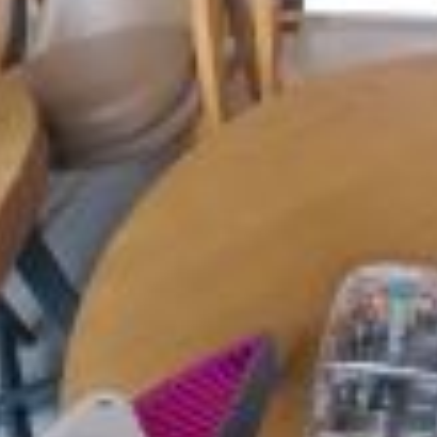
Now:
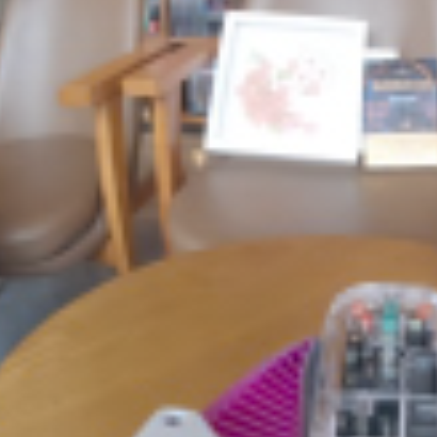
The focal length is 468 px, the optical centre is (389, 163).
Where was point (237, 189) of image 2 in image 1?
[346, 43]
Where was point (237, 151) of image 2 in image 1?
[336, 11]
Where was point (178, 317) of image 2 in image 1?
[360, 117]
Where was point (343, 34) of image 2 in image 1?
out of view
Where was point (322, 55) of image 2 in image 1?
out of view
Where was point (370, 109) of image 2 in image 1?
out of view
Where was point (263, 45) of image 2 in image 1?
out of view
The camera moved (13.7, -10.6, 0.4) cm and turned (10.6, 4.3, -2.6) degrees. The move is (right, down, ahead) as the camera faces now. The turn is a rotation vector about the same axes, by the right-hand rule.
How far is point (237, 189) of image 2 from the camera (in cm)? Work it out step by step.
Same point in image 1: (346, 43)
Lens distortion: too large to triangulate
Depth ≈ 76.5 cm
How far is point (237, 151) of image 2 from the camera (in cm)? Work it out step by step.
Same point in image 1: (336, 11)
Lens distortion: too large to triangulate
Depth ≈ 86.2 cm
